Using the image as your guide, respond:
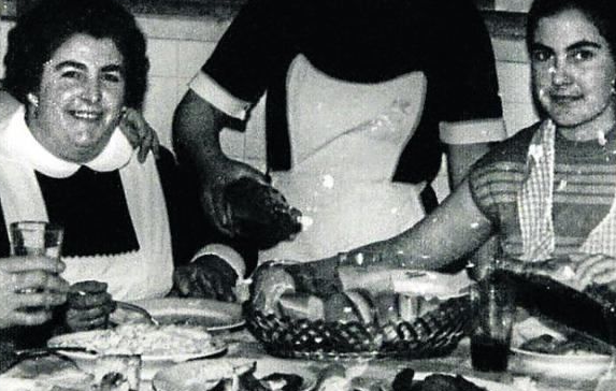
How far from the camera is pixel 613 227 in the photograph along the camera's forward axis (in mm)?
2047

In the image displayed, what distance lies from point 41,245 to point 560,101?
0.90m

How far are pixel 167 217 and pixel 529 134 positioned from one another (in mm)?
673

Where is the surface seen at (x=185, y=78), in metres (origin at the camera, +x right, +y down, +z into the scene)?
(-0.31, -0.29, 3.07)

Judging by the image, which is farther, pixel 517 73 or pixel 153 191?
pixel 517 73

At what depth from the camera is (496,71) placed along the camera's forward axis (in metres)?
2.61

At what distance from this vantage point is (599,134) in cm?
202

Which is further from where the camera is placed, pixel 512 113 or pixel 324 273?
pixel 512 113

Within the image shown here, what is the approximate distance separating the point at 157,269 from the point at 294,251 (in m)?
0.37

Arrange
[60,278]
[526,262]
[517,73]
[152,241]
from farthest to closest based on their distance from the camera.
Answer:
1. [517,73]
2. [152,241]
3. [526,262]
4. [60,278]

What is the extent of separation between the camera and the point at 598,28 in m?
1.99

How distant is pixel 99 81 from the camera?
2046mm

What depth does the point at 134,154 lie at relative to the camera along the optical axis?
7.28 ft

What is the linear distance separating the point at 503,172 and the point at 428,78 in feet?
1.44

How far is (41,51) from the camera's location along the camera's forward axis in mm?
2043

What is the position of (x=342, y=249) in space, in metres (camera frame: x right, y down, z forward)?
(0.07, 0.11, 2.46)

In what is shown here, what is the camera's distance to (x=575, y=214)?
206 centimetres

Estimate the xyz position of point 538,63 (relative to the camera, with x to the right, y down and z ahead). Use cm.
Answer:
(37, -21, 203)

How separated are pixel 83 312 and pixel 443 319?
50 cm

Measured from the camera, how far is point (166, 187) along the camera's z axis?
7.64 feet

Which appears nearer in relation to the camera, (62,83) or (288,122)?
(62,83)

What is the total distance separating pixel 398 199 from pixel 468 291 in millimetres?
825

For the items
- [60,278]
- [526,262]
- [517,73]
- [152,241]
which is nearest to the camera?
[60,278]
